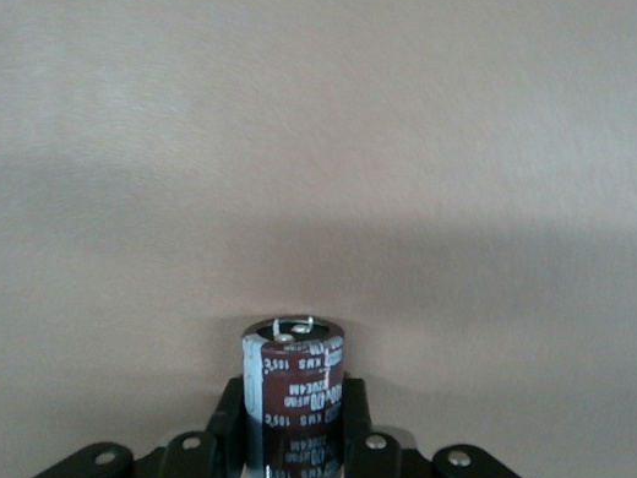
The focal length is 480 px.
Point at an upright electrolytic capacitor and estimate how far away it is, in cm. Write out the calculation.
Pixel: (294, 405)
Endpoints: (245, 408), (341, 408)
Size in pixels = 341 - 245 = 96 px
Real size: about 2.7 cm
Depth = focal length * real size / size in pixels = 480 * 2.7 / 96 = 13.5 cm
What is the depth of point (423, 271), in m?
0.16
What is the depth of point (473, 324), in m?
0.16
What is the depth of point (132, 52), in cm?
14.6
